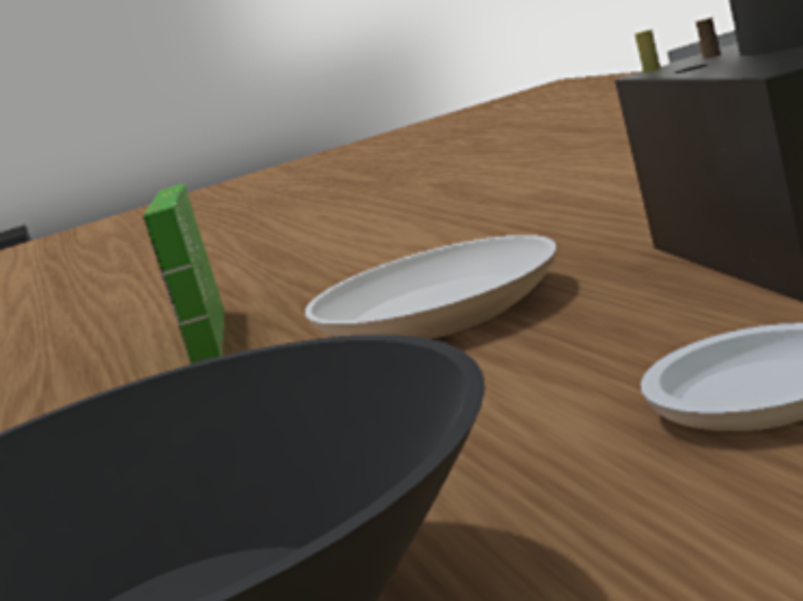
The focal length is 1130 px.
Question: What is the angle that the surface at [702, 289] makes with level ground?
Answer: 0°

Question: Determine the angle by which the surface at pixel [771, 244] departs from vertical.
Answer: 0°

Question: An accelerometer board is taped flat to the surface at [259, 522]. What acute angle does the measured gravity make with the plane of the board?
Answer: 43°

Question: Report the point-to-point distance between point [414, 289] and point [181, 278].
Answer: 4 in

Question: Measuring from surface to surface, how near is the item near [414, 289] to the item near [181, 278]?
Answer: 2 in

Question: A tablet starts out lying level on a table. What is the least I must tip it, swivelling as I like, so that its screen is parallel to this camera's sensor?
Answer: 77°

